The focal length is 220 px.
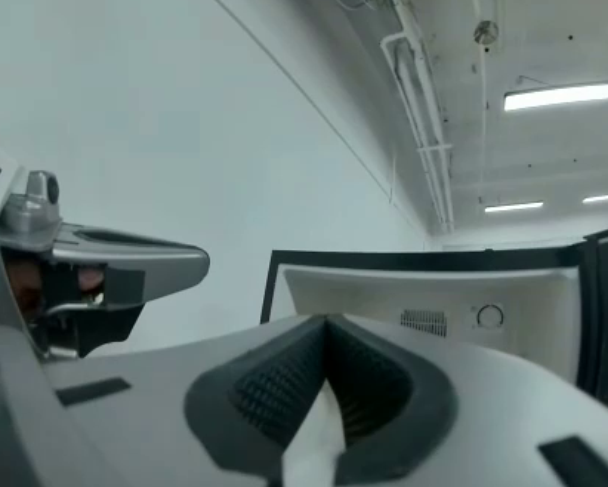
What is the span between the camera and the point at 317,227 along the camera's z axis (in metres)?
1.149

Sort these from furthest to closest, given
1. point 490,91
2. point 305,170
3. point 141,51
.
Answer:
point 490,91 → point 305,170 → point 141,51

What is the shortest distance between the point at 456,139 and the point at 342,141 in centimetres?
291.2

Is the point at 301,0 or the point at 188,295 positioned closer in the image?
the point at 188,295

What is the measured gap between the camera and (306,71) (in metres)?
1.043

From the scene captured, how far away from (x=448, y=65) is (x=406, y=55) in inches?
45.61

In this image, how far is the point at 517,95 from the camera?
1158 mm

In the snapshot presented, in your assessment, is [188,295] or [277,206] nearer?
[188,295]

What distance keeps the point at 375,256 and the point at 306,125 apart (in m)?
1.018

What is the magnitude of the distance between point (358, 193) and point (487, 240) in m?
4.912

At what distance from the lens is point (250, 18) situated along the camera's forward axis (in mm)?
685

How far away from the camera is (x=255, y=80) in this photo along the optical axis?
0.760 meters

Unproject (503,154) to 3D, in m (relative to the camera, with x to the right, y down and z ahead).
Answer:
(3.597, -1.469, 2.907)

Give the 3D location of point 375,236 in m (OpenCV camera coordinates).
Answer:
(0.604, -0.054, 1.850)

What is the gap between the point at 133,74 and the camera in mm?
418

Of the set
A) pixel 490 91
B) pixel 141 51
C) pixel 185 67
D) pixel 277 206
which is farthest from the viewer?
pixel 490 91

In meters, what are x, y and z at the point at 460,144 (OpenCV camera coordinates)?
(2.672, -1.613, 3.015)

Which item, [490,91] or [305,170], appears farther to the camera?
[490,91]

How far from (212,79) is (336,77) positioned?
1134mm

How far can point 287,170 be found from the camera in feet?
3.125

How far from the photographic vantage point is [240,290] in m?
0.771

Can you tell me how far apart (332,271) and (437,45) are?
276.7 centimetres

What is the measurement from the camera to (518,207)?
3.545 metres
